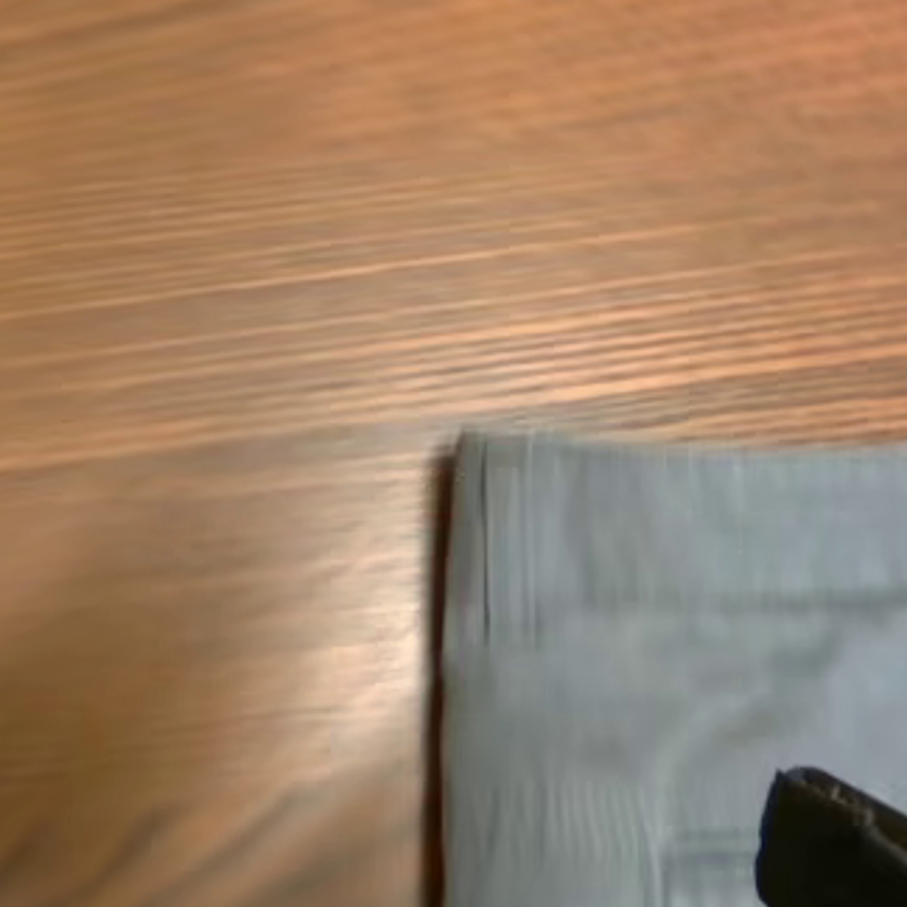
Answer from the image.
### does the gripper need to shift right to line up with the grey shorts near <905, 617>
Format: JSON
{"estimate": true}

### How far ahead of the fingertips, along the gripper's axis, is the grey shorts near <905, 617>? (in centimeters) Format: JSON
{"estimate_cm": 12.8}

